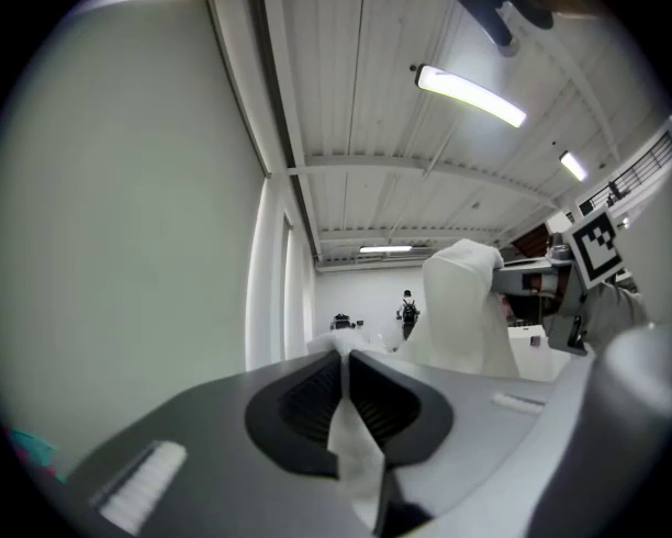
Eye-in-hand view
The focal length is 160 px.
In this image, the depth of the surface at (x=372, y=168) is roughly 5 feet.
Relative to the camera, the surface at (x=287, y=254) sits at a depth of 7 feet.
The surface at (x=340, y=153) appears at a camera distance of 5 feet.
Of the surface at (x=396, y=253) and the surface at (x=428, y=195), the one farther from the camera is the surface at (x=396, y=253).
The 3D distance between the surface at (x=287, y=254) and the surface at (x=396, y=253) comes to 9 feet.
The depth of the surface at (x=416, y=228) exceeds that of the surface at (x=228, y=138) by 8 feet.
